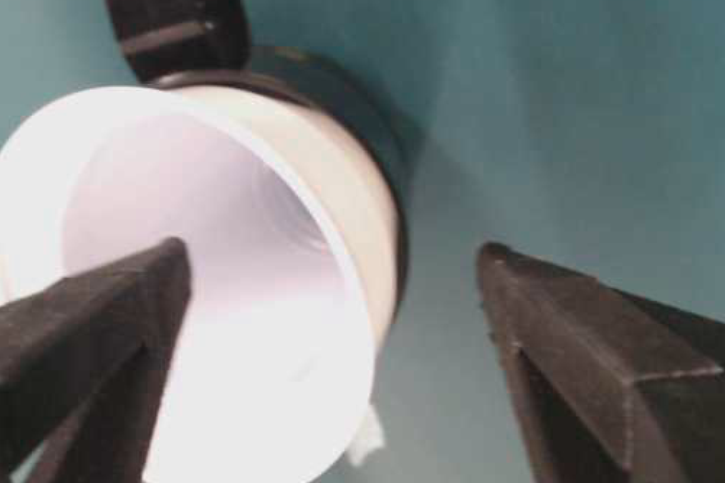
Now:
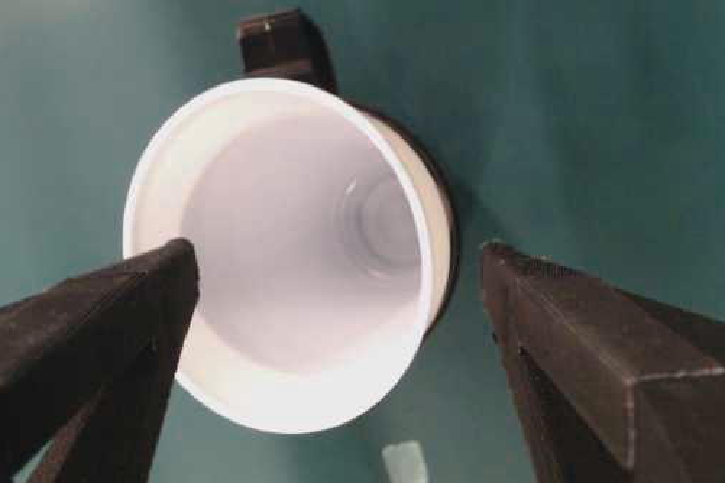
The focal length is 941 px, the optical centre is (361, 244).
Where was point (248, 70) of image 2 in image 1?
[121, 36]
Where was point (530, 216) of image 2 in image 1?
[490, 154]
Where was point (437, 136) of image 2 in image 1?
[376, 62]
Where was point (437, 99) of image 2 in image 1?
[374, 16]
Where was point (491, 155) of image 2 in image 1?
[442, 83]
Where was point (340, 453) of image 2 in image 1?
hidden
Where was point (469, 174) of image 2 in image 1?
[416, 107]
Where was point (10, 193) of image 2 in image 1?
out of view
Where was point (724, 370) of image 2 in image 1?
on the gripper
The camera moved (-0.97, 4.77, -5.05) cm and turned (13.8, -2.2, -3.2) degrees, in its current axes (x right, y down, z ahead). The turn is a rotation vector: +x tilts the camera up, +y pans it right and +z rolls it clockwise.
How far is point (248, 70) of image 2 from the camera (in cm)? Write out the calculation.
In image 1: (121, 36)
Lens distortion: small
With the camera's turn undone = (121, 36) rotated by (-13.8, 2.2, 3.2) degrees = (170, 255)
Parallax in y = 255 - 70 = 185 px
Pixels from centre = 255 - 244 = 11 px
Depth = (focal length * move down - pixels from centre * move ahead) / parallax = (941 * 4.77 - 11 * (-5.05)) / 185 = (4488.57 - (-55.55)) / 185 = 4544.12 / 185 = 24.6 cm
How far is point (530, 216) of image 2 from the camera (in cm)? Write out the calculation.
In image 1: (490, 154)
Lens distortion: small
With the camera's turn undone = (490, 154) rotated by (-13.8, 2.2, 3.2) degrees = (527, 390)
Parallax in y = 390 - 216 = 174 px
Pixels from centre = 390 - 244 = 146 px
Depth = (focal length * move down - pixels from centre * move ahead) / parallax = (941 * 4.77 - 146 * (-5.05)) / 174 = (4488.57 - (-737.3)) / 174 = 5225.87 / 174 = 30.0 cm
